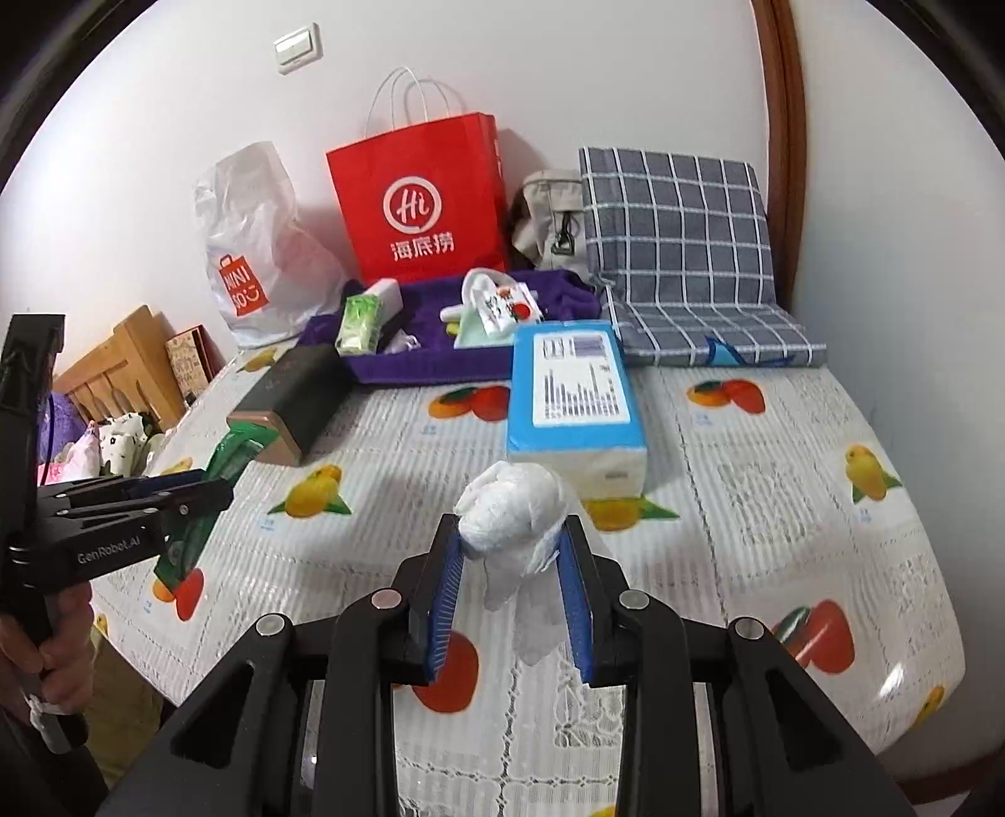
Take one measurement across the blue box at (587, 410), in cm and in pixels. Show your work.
Real span ≈ 8.7 cm
Edges: (509, 410), (637, 410)
Span in pixels = 637 - 509 = 128 px
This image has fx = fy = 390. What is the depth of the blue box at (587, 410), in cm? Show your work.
Depth = focal length · real span / span in pixels = 390 · 8.7 / 128 = 26.5 cm
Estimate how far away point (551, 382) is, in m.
0.279
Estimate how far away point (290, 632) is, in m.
0.061
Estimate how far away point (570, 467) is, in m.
0.244
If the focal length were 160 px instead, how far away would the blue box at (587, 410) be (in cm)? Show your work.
Depth = focal length · real span / span in pixels = 160 · 8.7 / 128 = 10.9 cm
